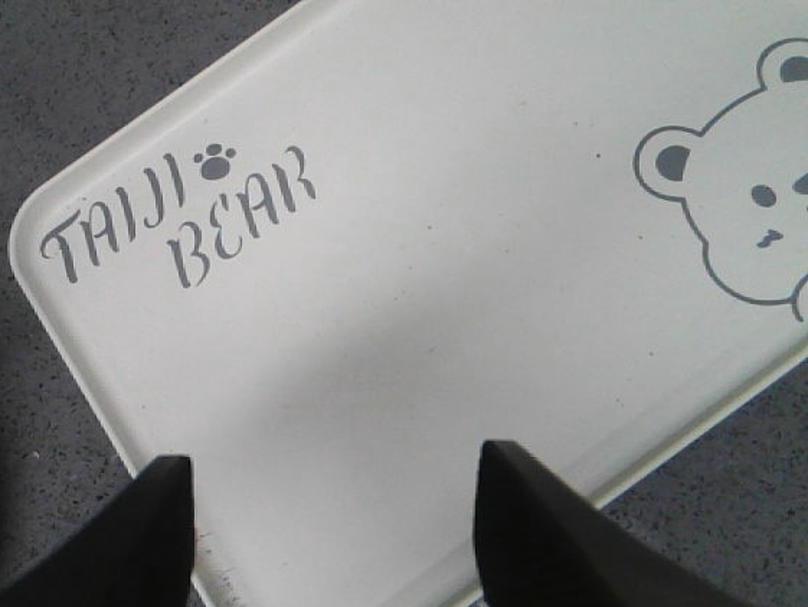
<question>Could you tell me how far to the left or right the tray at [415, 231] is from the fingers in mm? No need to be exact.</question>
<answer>42 millimeters right</answer>
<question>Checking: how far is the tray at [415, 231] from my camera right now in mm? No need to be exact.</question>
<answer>roughly 325 millimeters</answer>
